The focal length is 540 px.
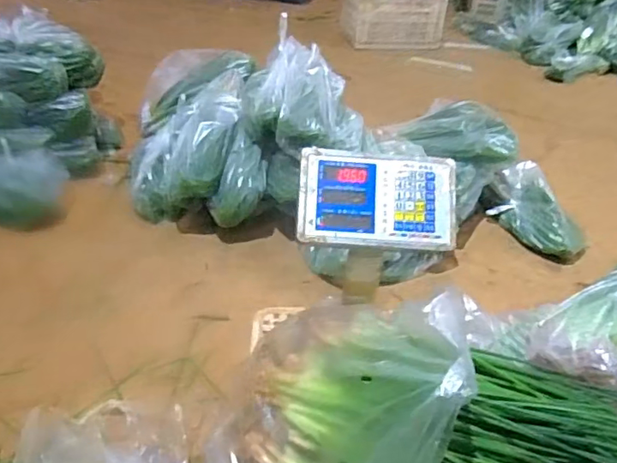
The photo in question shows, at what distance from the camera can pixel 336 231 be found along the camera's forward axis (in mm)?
797

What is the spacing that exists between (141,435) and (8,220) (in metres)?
0.90

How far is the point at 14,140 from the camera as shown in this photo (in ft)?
5.13

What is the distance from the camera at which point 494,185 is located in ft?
5.62

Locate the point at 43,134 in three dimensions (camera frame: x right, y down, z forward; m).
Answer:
(-0.788, -0.289, 1.594)

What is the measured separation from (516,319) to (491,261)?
0.44 meters

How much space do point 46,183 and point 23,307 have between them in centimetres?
48.5

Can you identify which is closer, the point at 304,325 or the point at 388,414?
the point at 388,414

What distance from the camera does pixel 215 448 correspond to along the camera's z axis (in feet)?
2.41

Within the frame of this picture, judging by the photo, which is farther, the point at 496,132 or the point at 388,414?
the point at 496,132

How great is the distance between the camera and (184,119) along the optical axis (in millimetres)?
1565

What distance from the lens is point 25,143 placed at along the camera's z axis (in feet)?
5.17

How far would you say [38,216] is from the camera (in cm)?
159.9

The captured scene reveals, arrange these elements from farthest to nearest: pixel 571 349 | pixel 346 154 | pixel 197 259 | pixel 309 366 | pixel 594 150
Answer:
pixel 594 150 → pixel 197 259 → pixel 571 349 → pixel 346 154 → pixel 309 366

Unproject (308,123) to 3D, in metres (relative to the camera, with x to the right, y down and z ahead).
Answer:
(0.001, -0.280, 1.387)

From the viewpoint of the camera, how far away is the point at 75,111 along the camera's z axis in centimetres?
160.2

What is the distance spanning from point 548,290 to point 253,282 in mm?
821

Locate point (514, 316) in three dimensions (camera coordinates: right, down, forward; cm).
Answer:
(44.8, 18.6, 116.7)

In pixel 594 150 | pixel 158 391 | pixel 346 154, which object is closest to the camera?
pixel 346 154

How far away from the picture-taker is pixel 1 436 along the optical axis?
3.236 ft

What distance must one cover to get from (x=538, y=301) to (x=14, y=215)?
1518 millimetres

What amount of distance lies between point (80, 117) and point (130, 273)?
53.7cm

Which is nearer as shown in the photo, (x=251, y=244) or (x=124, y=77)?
(x=251, y=244)
